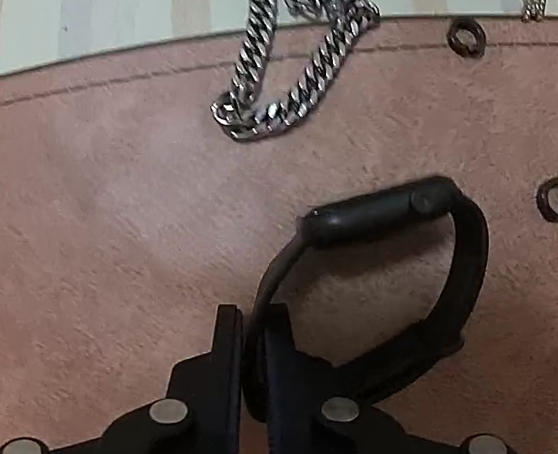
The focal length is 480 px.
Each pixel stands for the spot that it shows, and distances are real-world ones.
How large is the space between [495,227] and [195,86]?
0.336 ft

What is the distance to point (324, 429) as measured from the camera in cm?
7.4

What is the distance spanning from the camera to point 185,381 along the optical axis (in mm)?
88

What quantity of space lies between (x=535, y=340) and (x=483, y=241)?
0.133 feet

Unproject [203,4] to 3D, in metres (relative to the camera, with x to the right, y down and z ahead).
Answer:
(-0.025, -0.074, 0.143)

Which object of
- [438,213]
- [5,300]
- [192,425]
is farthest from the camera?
[5,300]

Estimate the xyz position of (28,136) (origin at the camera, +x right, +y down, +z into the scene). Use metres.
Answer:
(-0.083, -0.030, 0.140)

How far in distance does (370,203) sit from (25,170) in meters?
0.109

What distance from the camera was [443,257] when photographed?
134 mm

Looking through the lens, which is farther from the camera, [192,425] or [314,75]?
[314,75]

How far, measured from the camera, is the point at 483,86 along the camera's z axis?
138 mm

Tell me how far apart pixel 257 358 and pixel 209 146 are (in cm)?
6.3

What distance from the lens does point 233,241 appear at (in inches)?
5.33

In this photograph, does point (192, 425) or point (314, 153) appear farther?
point (314, 153)

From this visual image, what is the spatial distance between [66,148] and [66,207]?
0.76 inches

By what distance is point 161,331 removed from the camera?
133 millimetres

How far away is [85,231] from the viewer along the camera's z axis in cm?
13.6

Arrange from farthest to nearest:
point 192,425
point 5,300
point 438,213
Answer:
point 5,300
point 438,213
point 192,425

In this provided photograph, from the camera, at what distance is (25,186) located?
5.44 inches

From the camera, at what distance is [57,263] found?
0.445 feet

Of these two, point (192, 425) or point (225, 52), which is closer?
point (192, 425)

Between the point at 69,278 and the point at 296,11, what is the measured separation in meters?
0.111

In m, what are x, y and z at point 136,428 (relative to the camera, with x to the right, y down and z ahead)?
(-0.023, 0.034, 0.071)
